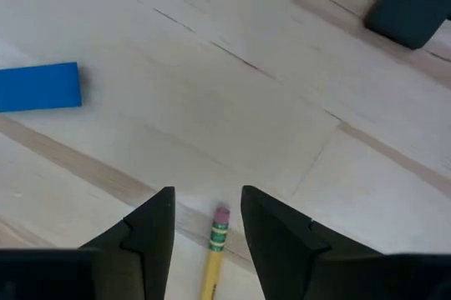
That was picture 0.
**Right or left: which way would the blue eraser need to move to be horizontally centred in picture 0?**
Right.

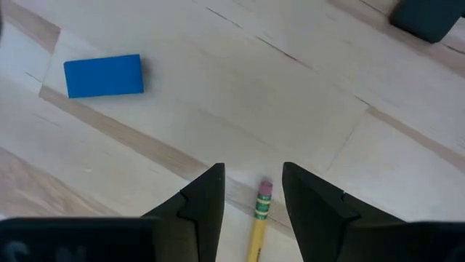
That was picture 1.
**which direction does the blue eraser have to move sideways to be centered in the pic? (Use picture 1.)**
Right.

